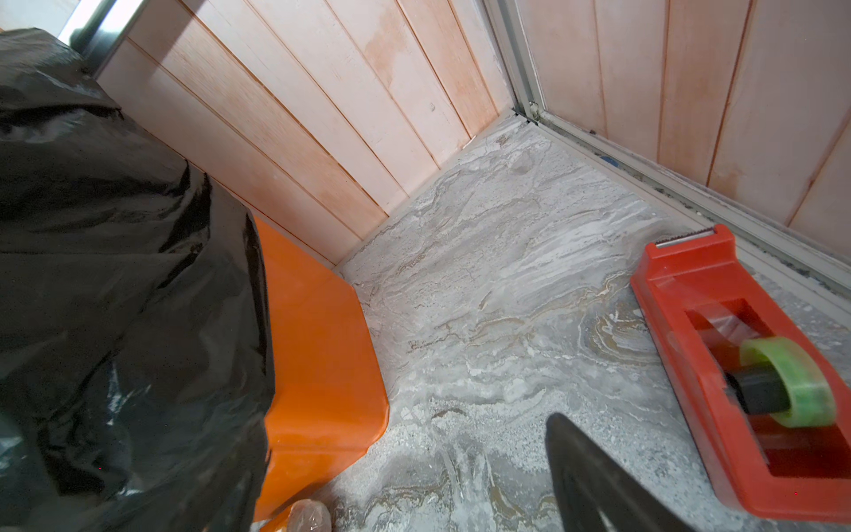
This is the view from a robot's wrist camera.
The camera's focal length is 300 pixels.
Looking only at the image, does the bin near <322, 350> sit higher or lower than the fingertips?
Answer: higher
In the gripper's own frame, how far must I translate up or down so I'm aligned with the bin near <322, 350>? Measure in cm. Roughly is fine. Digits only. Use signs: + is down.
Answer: 12
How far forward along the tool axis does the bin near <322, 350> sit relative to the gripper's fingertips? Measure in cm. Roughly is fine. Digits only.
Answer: 17
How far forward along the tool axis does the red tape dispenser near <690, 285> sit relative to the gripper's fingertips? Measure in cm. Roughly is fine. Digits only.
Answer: 11
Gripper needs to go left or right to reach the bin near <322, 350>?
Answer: left
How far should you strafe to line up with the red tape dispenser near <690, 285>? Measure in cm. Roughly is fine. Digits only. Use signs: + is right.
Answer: 20
